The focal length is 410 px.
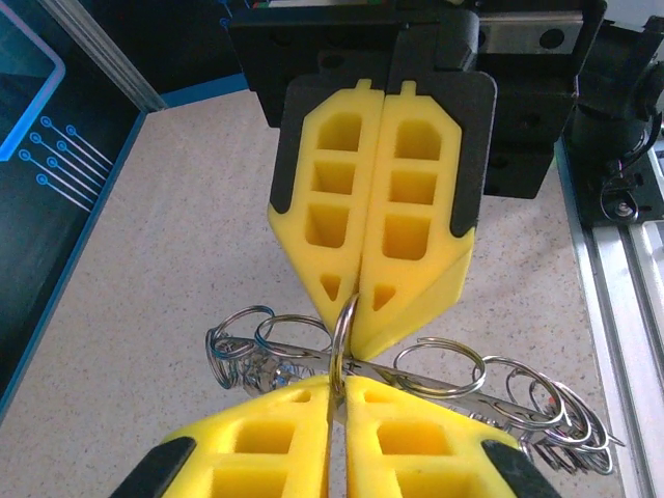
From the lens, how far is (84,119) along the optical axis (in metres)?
0.732

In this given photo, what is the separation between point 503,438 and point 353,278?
0.147 ft

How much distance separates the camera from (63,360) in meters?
0.553

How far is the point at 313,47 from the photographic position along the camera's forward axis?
0.115m

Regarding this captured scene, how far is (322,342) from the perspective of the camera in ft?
1.425

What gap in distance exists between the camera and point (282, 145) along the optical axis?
104mm

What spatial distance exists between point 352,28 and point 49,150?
74.3 centimetres

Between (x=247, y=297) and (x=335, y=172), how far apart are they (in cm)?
41.8

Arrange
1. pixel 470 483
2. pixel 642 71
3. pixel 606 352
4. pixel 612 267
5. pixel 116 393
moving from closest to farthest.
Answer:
1. pixel 470 483
2. pixel 642 71
3. pixel 606 352
4. pixel 612 267
5. pixel 116 393

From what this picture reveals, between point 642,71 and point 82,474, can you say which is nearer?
point 642,71

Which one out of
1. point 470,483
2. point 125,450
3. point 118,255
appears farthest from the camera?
point 118,255

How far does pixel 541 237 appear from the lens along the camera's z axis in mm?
408

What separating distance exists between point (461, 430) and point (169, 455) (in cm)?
4.6

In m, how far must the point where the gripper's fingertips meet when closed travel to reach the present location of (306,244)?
0.036

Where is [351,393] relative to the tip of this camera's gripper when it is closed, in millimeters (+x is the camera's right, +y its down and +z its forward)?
(3, -6, -14)

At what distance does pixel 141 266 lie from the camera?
59.4cm

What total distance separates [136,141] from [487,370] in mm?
735

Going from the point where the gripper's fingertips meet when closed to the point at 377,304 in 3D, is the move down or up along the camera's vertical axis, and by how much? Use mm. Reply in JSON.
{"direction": "up", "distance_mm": 21}

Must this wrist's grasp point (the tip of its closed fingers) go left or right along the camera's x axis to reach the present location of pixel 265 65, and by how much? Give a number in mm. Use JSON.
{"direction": "left", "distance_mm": 22}

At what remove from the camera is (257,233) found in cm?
54.5

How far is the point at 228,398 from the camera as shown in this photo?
1.437ft

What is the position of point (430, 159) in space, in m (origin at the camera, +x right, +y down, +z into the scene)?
(0.025, -0.023, 0.103)

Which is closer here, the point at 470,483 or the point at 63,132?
the point at 470,483

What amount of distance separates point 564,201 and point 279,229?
41.1cm

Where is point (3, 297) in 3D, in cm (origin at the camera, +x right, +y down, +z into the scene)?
(-48.3, 7.2, 58.8)

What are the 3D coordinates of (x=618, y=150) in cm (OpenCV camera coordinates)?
(28.1, -9.5, 39.1)
